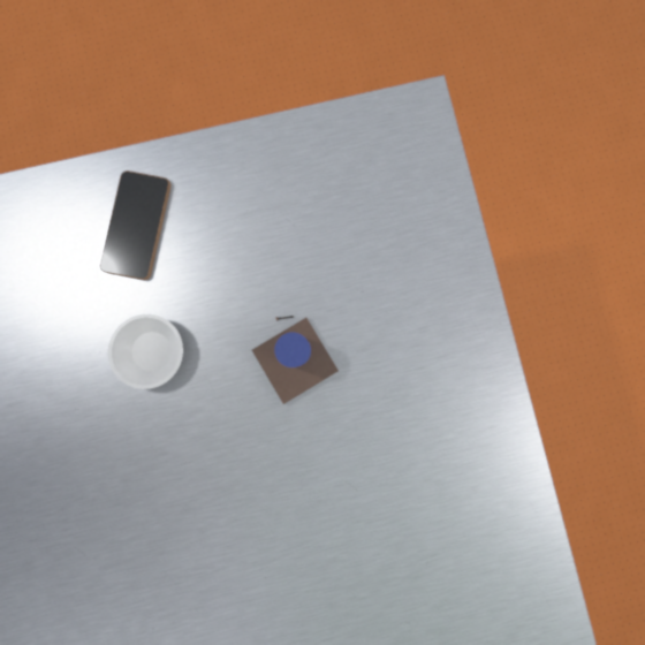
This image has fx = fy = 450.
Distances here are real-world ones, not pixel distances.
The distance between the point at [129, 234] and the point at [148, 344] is 15 cm.
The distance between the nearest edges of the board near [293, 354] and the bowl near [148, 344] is 9 cm.
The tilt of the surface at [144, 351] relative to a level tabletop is 0 degrees.
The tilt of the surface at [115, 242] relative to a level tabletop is 0 degrees.
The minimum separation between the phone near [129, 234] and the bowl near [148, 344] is 5 cm.
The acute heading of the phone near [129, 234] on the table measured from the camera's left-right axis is 79 degrees.
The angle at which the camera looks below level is 85 degrees.
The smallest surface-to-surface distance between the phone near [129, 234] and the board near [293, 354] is 17 cm.
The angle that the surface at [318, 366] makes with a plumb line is 90 degrees.
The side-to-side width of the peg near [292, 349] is 4 cm.
